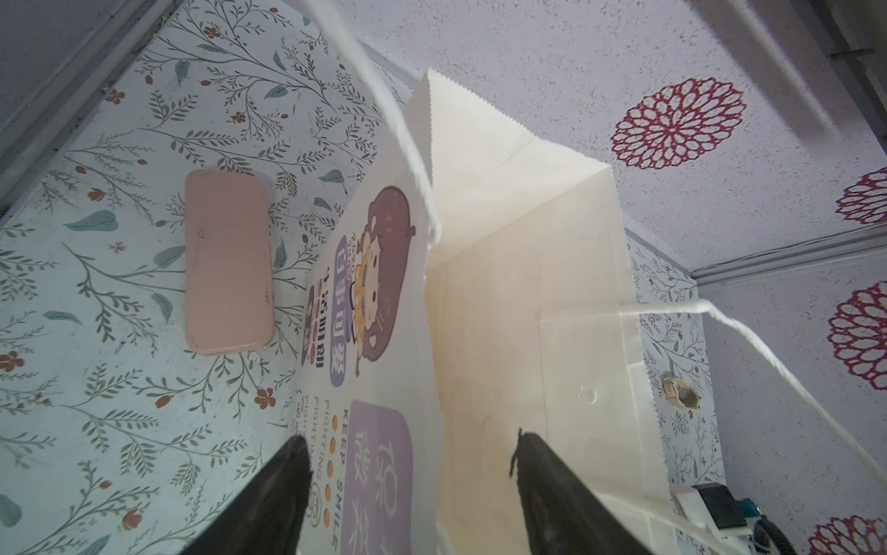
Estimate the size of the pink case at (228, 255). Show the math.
Actual span ≈ 16.1 cm
Opposite edges: (228, 172), (230, 351)
Span in pixels = √((230 - 228)² + (351 - 172)²) = 179 px
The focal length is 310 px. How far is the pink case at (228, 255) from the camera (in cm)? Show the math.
Depth = focal length · actual span / span in pixels = 310 · 16.1 / 179 = 27.9 cm
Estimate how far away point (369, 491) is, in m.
0.107
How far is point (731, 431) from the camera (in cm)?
67.8
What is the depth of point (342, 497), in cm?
13.1
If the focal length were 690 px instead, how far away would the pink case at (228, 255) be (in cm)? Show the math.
Depth = focal length · actual span / span in pixels = 690 · 16.1 / 179 = 62.1 cm
